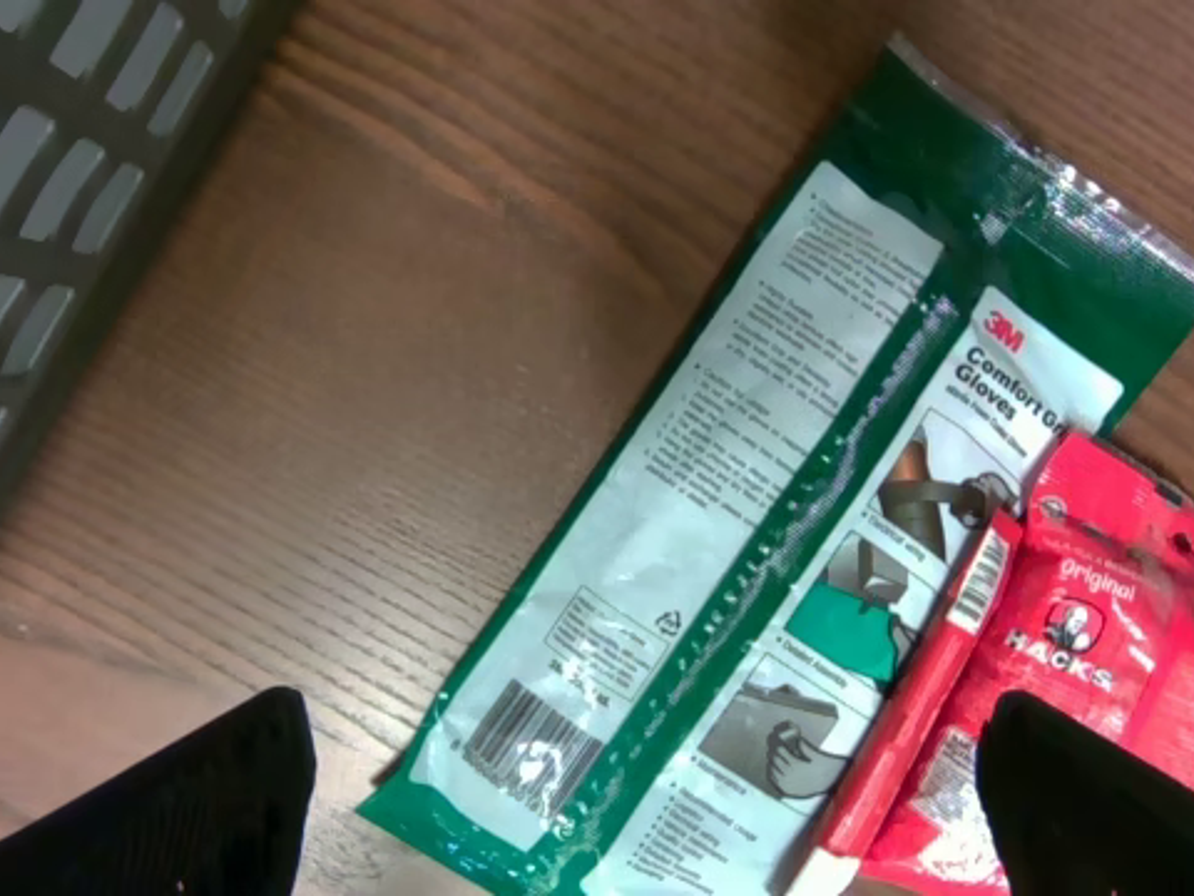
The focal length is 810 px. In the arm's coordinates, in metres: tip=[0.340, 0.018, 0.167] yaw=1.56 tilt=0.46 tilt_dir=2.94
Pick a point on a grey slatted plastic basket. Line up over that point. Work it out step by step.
Grey slatted plastic basket: at (33, 110)
Going straight down, the gripper lands at: (587, 549)
Offset right in the picture ≈ -0.114 m
Offset up in the picture ≈ 0.099 m
Picture right, in the arm's axes = (cos(yaw), sin(yaw)) = (cos(1.56), sin(1.56)) = (0.011, 1.000)
Picture up, in the arm's axes = (-sin(yaw), cos(yaw)) = (-1.000, 0.011)
Move = offset right · picture right + offset up · picture up = -0.114 · (0.011, 1.000) + 0.099 · (-1.000, 0.011) = (-0.100, -0.113) m
Goal = tip + move = (0.340, 0.018) + (-0.100, -0.113) = (0.240, -0.095) m
Distance to move = √((-0.100)² + (-0.113)²) = 0.151 m
Already lined up (within 0.02 m)? 0.151 ≥ 0.02, so no
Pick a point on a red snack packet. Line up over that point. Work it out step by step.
Red snack packet: at (1145, 625)
Going straight down, the gripper lands at: (587, 549)
Offset right in the picture ≈ 0.172 m
Offset up in the picture ≈ -0.020 m
Picture right, in the arm's axes = (cos(yaw), sin(yaw)) = (cos(1.56), sin(1.56)) = (0.011, 1.000)
Picture up, in the arm's axes = (-sin(yaw), cos(yaw)) = (-1.000, 0.011)
Move = offset right · picture right + offset up · picture up = 0.172 · (0.011, 1.000) + (-0.020) · (-1.000, 0.011) = (0.022, 0.172) m
Goal = tip + move = (0.340, 0.018) + (0.022, 0.172) = (0.362, 0.190) m
Distance to move = √(0.022² + 0.172²) = 0.173 m
Already lined up (within 0.02 m)? 0.173 ≥ 0.02, so no
